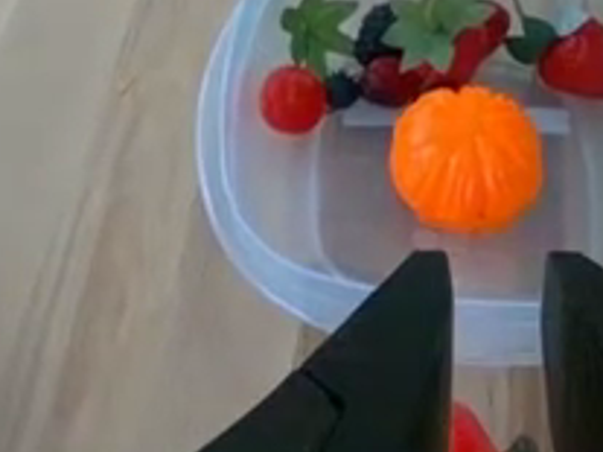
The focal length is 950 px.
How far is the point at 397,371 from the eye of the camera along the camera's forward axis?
0.076 metres

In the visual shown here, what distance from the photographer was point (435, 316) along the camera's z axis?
0.087 m

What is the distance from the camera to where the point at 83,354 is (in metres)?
0.315

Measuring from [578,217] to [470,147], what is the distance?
6.1cm

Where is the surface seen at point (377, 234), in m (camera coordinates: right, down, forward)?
(0.028, 0.003, 0.334)

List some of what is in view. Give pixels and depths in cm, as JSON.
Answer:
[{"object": "small red tomato", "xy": [295, 103], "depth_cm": 34.4}]

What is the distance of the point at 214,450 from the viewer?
66mm

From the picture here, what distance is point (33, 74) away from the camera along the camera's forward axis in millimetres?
373

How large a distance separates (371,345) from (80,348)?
0.248 meters

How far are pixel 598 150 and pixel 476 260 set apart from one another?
7.1cm

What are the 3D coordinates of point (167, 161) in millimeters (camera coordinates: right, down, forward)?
(-47, -24, 353)

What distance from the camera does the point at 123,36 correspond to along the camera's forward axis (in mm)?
384

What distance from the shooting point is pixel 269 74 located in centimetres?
37.2

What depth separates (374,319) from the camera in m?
0.087

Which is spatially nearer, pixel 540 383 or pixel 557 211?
pixel 540 383

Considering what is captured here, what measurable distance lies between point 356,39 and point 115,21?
0.103 metres
